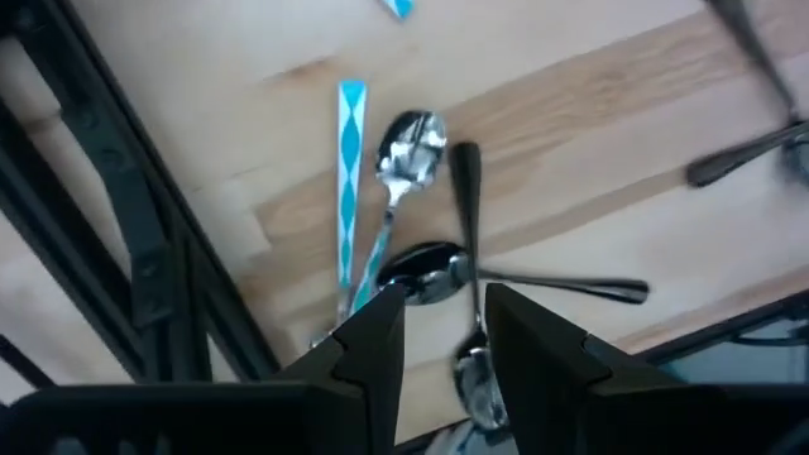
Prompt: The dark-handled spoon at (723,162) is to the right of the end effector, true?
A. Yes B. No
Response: A.

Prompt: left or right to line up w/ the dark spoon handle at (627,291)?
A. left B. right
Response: B.

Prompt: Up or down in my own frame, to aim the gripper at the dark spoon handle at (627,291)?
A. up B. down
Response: B.

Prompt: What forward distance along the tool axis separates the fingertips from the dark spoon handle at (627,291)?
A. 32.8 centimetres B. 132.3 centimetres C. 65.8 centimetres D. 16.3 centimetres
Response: D.

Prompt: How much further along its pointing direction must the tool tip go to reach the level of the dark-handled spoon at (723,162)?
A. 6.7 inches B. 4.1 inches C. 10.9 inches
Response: A.

